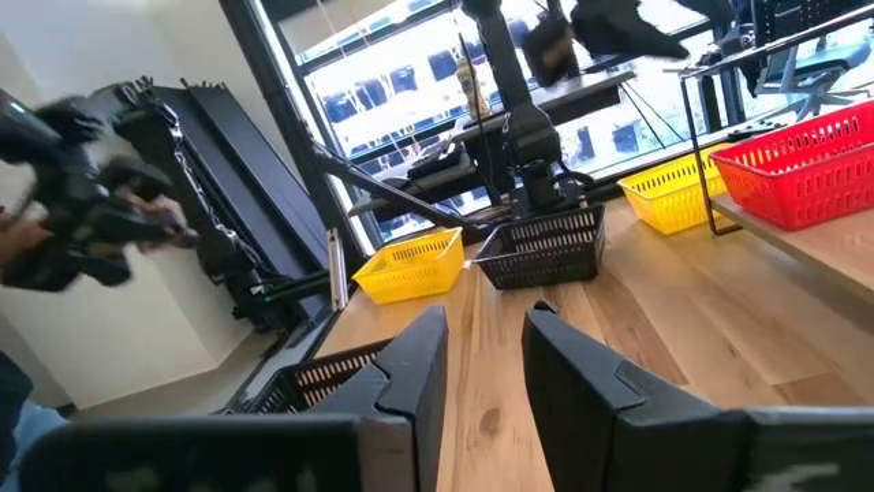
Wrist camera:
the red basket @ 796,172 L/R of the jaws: Right.
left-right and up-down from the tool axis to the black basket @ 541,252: 10.1 cm to the right and 13.0 cm down.
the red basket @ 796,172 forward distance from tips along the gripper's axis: 24.8 cm.
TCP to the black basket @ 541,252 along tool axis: 38.8 cm.
